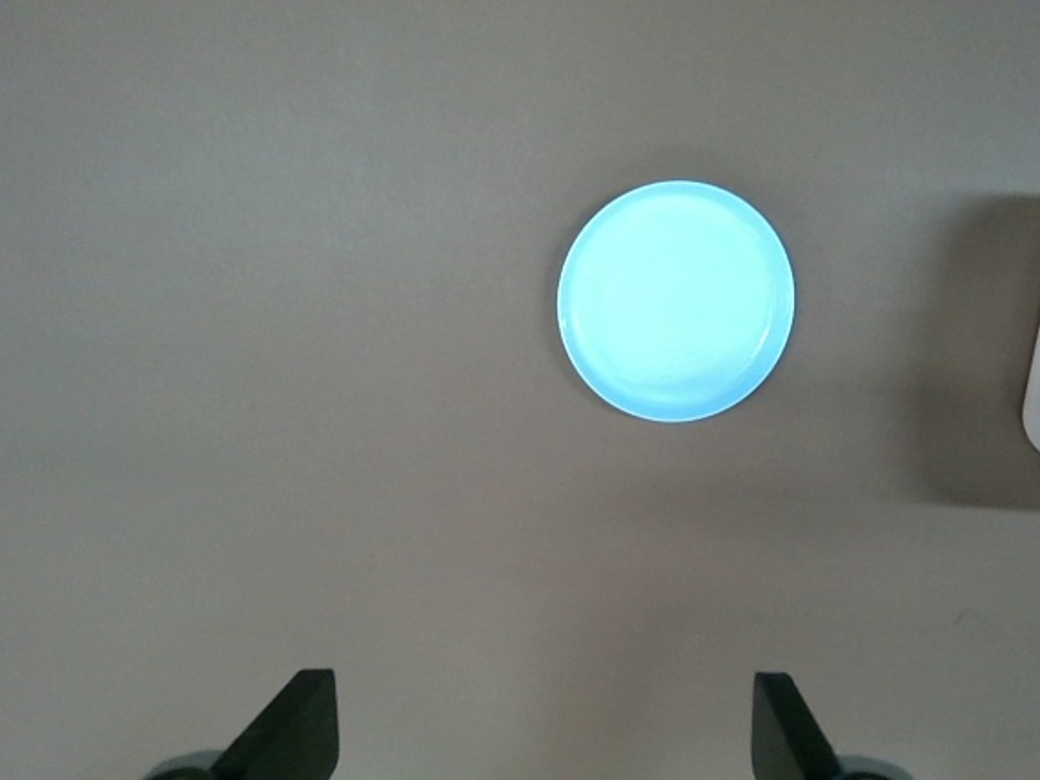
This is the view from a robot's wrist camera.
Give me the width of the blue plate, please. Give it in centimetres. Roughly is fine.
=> 19 centimetres
